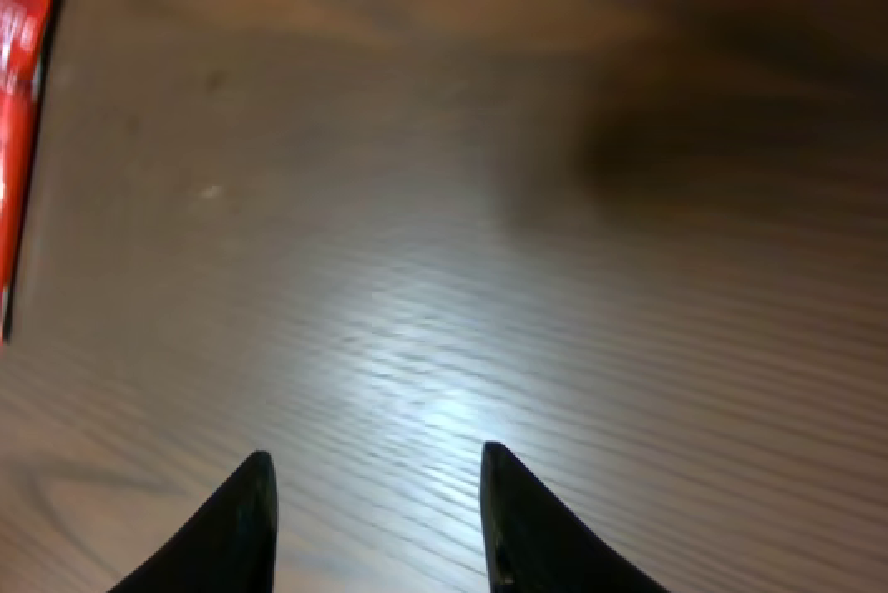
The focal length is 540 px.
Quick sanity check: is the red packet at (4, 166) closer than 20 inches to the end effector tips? yes
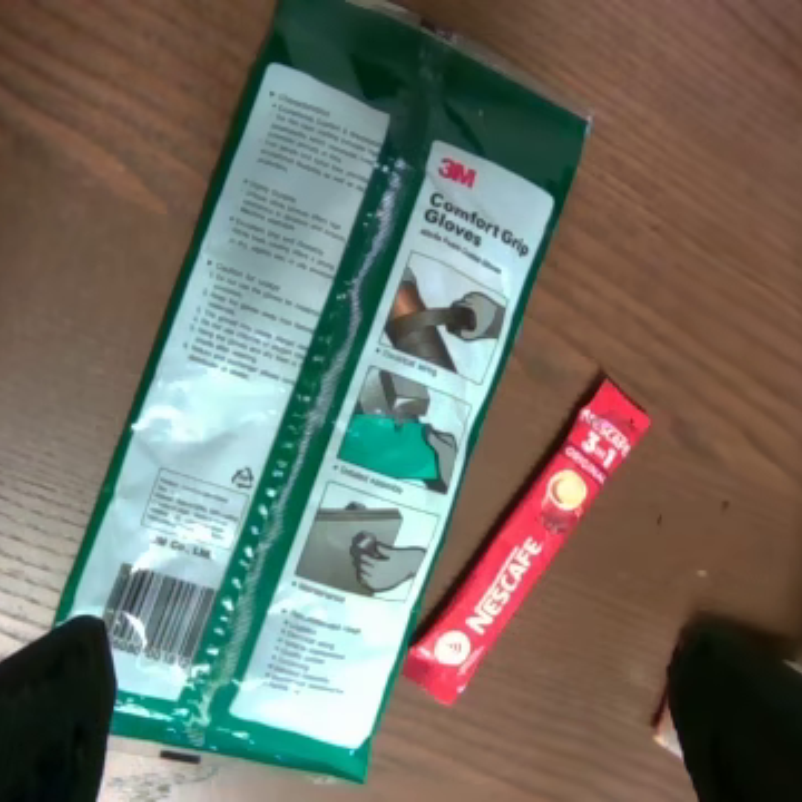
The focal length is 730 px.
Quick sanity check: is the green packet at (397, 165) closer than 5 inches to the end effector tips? no
